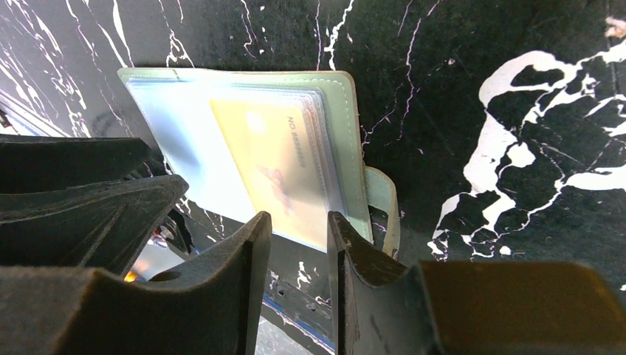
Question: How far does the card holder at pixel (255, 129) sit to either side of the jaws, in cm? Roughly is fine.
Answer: left by 2cm

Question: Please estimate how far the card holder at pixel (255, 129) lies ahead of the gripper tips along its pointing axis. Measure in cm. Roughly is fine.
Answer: about 4cm

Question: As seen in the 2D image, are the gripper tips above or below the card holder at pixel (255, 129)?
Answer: below

